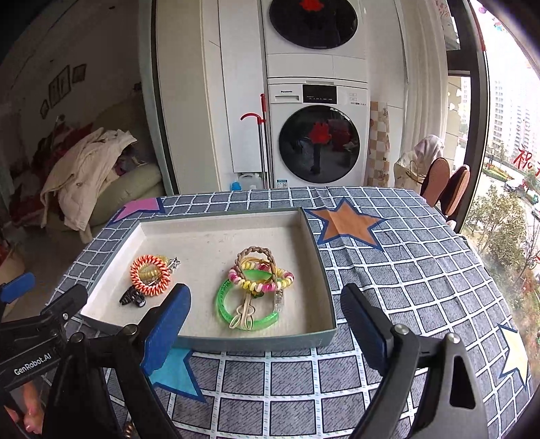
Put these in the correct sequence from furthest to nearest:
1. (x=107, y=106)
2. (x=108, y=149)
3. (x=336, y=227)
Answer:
(x=107, y=106), (x=108, y=149), (x=336, y=227)

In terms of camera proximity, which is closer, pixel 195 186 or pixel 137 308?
pixel 137 308

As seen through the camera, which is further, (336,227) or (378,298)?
(336,227)

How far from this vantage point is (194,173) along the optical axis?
41.81 inches

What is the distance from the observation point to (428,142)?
2.365 feet

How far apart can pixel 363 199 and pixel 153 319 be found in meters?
0.429

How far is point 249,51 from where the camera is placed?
3.057 ft

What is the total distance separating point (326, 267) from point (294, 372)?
0.142 meters

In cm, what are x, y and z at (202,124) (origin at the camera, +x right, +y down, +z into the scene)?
(-32.5, -46.9, 91.6)

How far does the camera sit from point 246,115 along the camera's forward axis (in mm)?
956

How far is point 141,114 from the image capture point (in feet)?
3.602

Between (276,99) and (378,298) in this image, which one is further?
(276,99)

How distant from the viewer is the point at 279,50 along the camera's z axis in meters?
0.900

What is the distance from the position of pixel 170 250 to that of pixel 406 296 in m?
0.343

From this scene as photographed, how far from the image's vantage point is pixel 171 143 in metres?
0.976

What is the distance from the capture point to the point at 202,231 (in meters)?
0.339

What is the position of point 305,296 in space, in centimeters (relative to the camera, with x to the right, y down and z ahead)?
(4.1, 8.6, 22.3)

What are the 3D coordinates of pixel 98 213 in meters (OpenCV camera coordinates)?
(-0.852, -0.044, 0.783)

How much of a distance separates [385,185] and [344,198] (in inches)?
43.76

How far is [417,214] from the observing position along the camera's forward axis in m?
0.359

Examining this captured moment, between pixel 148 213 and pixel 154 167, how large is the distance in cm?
80.2

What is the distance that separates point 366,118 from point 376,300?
3.922 feet

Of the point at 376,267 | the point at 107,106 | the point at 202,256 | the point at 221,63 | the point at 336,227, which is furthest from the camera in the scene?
the point at 107,106
